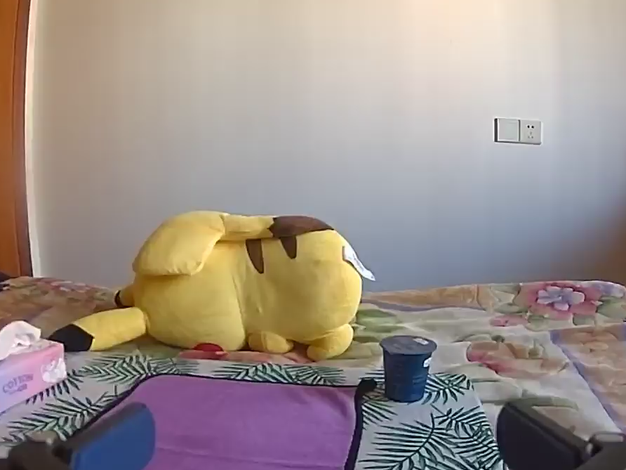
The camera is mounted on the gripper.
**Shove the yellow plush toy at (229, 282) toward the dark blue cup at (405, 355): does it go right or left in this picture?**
right

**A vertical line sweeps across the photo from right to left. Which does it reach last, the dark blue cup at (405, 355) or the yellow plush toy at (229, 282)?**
the yellow plush toy

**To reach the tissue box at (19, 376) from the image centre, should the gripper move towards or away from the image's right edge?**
away from

